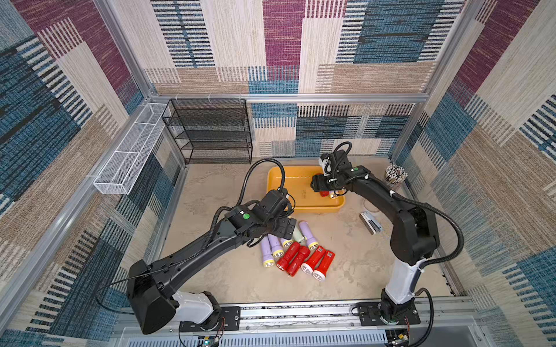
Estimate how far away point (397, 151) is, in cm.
120.4
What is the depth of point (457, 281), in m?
0.84
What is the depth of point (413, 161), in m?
1.09
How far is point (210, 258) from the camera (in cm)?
47.1
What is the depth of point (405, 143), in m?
1.15
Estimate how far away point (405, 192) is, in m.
1.13
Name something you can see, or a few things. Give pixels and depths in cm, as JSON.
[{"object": "red flashlight", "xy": [319, 273], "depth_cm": 79.7}, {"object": "red flashlight", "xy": [283, 263], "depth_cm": 83.1}, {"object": "aluminium base rail", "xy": [460, 329], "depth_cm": 74.1}, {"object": "red flashlight white head", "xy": [313, 260], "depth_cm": 83.7}]
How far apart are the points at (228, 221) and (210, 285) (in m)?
0.46
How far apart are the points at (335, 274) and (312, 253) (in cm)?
11.3
